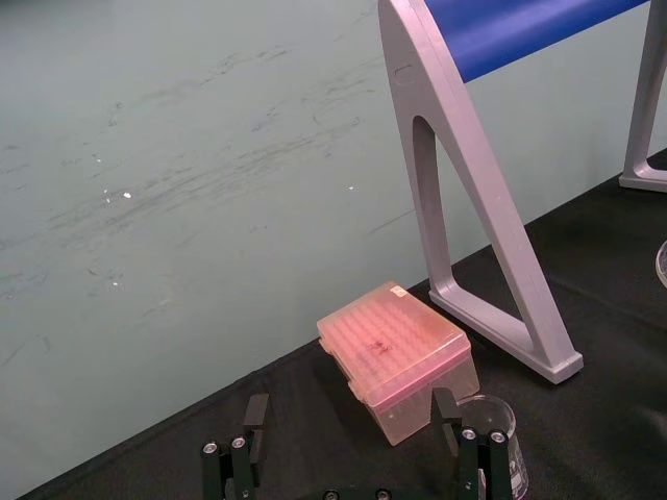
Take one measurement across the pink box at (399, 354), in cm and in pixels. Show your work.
True span ~ 7.9 cm
Opposite edges: (351, 387), (449, 321)
Span in pixels = sqrt((449 - 351)**2 + (387 - 321)**2) = 118 px
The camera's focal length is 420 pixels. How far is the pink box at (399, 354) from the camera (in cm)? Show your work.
Distance from the camera = focal length * true span / span in pixels = 420 * 7.9 / 118 = 28.1 cm
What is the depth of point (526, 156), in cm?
78.6
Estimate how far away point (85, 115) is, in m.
0.56
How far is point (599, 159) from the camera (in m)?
0.84
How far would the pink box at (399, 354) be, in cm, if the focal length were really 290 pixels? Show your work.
Distance from the camera = focal length * true span / span in pixels = 290 * 7.9 / 118 = 19.4 cm
